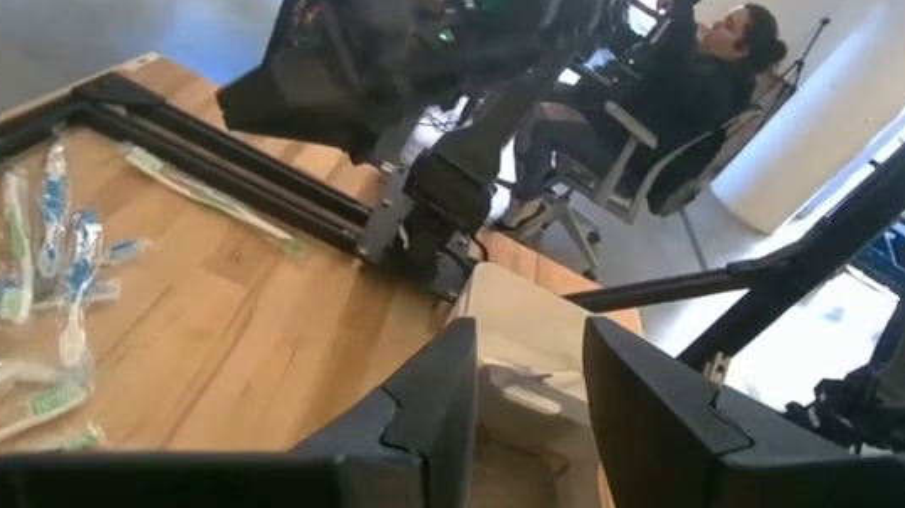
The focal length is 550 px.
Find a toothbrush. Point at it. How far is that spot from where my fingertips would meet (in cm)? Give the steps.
Where the fingertips would meet: pixel (540, 332), depth ≈ 11.0 cm
Toothbrush: pixel (147, 164), depth ≈ 54.0 cm
Ahead = object depth − fingertip depth = 54.0 − 11.0 = 43.0 cm
Right of the fingertips ≈ -35.2 cm
Down from the fingertips ≈ -9.2 cm
Total distance = √(ahead² + right² + down²) = √(43.0² + (-35.2)² + (-9.2)²) = 56.3 cm
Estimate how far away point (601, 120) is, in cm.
213.1
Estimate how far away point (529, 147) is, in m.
2.309
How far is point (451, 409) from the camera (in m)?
0.070
